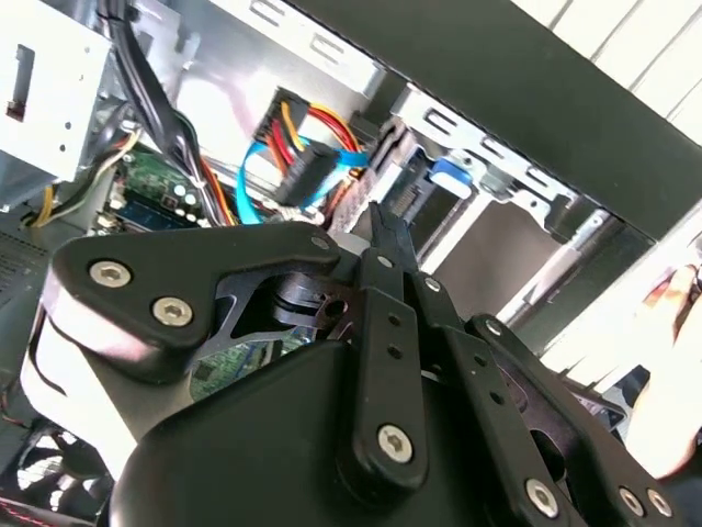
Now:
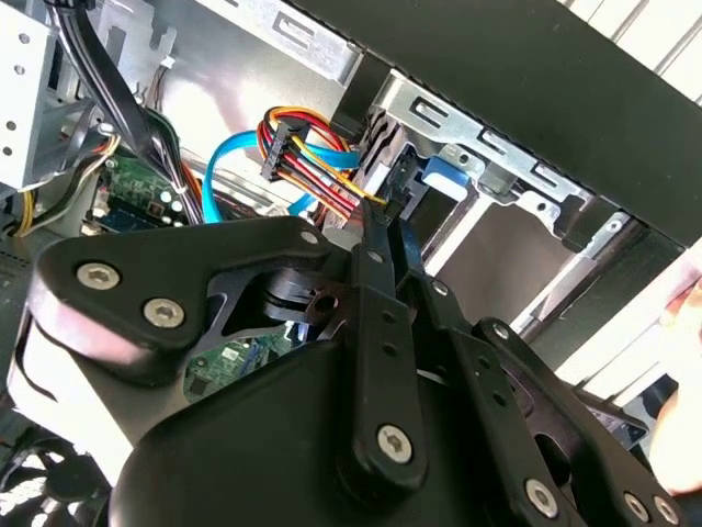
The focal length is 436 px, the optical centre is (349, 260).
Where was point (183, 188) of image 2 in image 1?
[202, 183]
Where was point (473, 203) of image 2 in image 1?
[473, 200]
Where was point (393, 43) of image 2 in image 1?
[412, 62]
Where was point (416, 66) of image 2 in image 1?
[428, 81]
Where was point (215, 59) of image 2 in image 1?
[230, 62]
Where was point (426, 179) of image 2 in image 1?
[433, 178]
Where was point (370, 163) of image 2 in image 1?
[380, 162]
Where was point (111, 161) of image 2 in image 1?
[128, 156]
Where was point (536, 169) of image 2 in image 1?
[530, 171]
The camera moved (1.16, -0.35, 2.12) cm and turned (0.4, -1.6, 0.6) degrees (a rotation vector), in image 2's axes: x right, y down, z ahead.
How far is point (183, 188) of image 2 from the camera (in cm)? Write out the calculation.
In image 1: (202, 183)
Lens distortion: small
With the camera's turn undone = (202, 183) rotated by (-0.4, 1.6, -0.6) degrees = (215, 188)
Shift in x = 215 - 183 = 32 px
Pixels from centre = 215 - 349 = -134 px
Depth = (focal length × move right - pixels from centre × move ahead) / shift = (436 × 1.16 - (-134) × 2.12) / 32 = (505.76 - (-284.08)) / 32 = 789.84 / 32 = 24.7 cm
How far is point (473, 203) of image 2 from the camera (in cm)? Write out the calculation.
In image 1: (473, 200)
Lens distortion: small
With the camera's turn undone = (473, 200) rotated by (-0.4, 1.6, -0.6) degrees = (486, 201)
Shift in x = 486 - 473 = 13 px
Pixels from centre = 486 - 349 = 137 px
Depth = (focal length × move right - pixels from centre × move ahead) / shift = (436 × 1.16 - 137 × 2.12) / 13 = (505.76 - 290.44) / 13 = 215.32 / 13 = 16.6 cm
